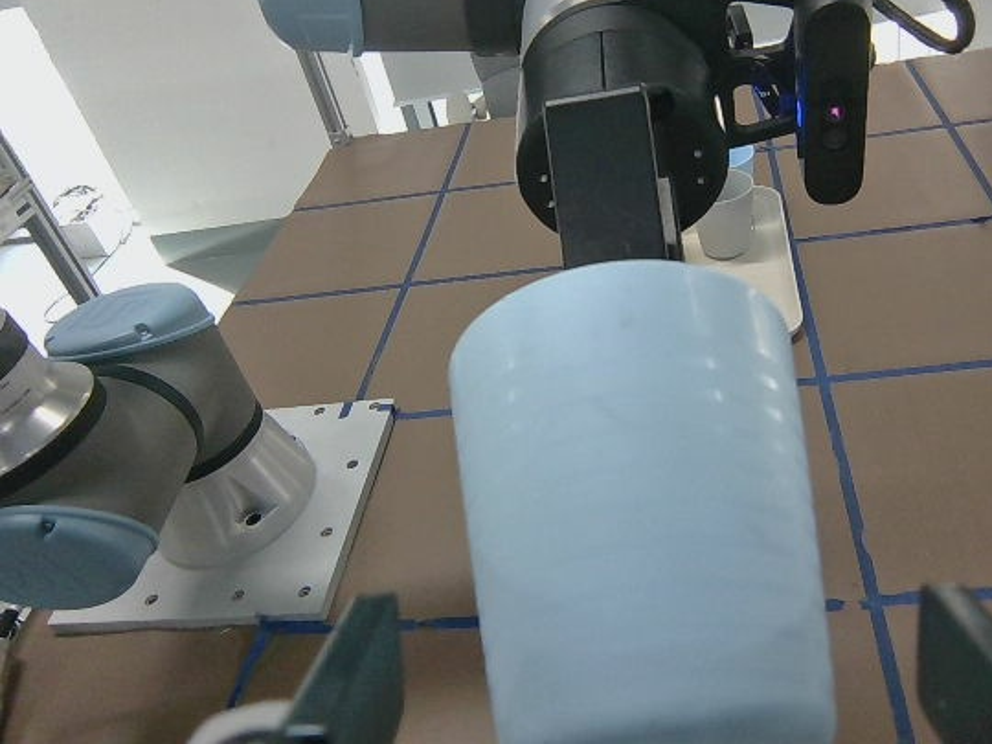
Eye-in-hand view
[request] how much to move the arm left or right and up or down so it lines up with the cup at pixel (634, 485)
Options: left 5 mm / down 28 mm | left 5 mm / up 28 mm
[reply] left 5 mm / up 28 mm
